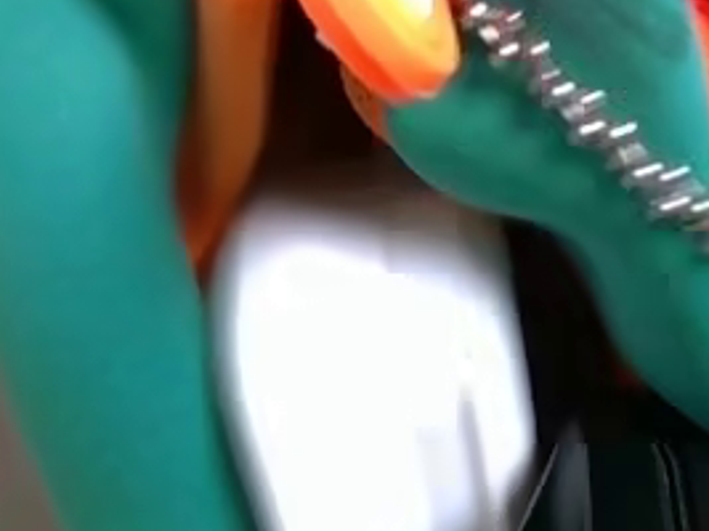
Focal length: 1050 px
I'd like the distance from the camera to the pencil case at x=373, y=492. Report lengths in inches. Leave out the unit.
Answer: 4.3
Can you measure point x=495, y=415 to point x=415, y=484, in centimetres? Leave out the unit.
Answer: 1.1
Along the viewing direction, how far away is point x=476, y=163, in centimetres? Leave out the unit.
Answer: 10.6
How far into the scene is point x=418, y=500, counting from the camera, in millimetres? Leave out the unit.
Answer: 110
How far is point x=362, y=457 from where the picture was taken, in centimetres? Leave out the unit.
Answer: 11.0
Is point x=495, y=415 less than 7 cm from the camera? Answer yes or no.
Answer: No
